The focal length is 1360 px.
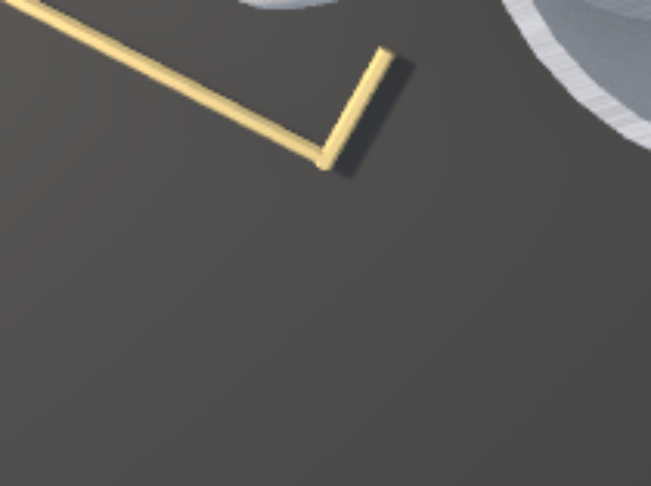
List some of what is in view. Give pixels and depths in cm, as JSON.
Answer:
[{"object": "hex key", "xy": [206, 94], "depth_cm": 25.5}]

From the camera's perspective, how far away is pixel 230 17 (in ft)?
0.826

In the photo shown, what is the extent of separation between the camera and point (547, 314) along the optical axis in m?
0.271

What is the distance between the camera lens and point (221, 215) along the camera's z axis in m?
0.266

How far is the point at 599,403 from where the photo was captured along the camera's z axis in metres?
0.277

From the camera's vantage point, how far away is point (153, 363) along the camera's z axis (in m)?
0.279
